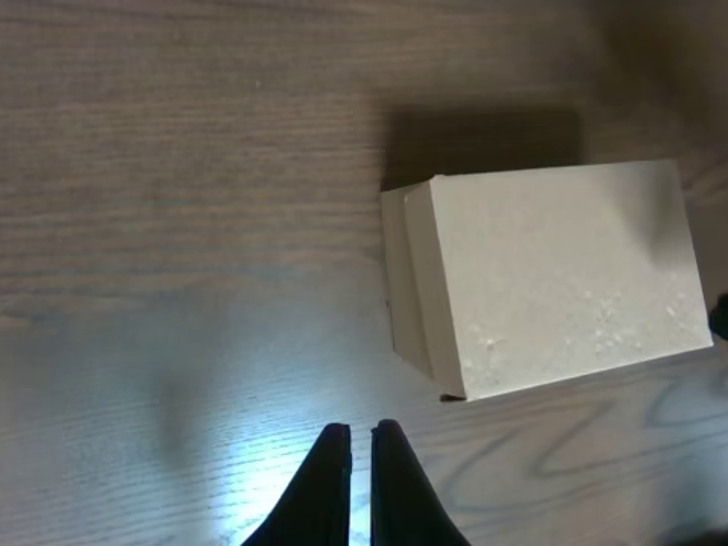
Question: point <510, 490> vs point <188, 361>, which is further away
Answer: point <510, 490>

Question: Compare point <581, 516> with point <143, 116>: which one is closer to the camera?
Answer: point <143, 116>

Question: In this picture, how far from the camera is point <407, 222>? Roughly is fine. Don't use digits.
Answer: thirty-four centimetres

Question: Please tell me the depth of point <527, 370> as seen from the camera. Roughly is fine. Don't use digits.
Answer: thirty-three centimetres

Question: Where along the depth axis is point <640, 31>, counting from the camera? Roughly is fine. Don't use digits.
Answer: forty-six centimetres

